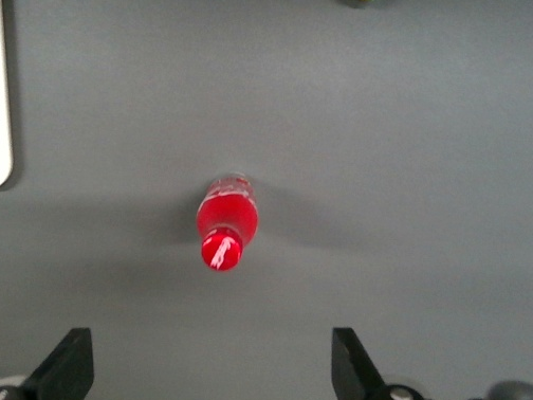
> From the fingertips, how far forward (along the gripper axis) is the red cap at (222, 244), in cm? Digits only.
11.5
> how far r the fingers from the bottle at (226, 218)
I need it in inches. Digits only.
5.8
